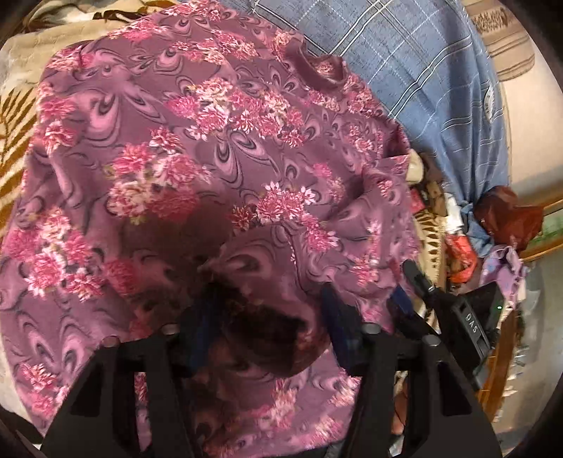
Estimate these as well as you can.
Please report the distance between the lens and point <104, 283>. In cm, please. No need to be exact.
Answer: 8 centimetres or so.
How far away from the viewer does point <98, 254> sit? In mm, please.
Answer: I'd estimate 78 millimetres.
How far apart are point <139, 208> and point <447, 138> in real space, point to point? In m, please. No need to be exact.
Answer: Roughly 0.57 metres.
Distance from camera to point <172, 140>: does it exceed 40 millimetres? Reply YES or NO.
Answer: YES
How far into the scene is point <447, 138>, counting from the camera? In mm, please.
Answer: Somewhere near 346 millimetres.
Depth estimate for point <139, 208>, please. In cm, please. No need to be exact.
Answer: 9 centimetres from the camera.
